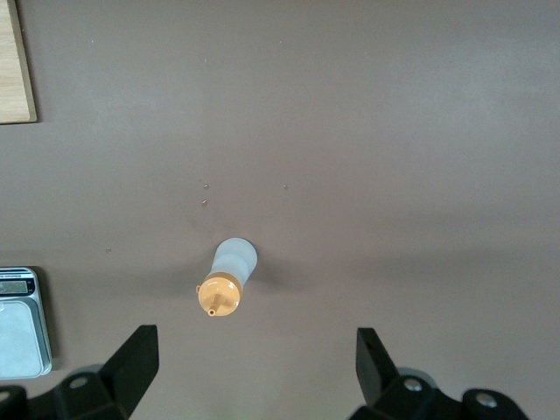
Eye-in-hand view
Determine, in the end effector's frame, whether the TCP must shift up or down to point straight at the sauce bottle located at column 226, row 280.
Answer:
Go down.
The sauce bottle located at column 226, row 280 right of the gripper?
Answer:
no
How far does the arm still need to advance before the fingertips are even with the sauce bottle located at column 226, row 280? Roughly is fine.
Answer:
Roughly 24cm ahead of the tips.
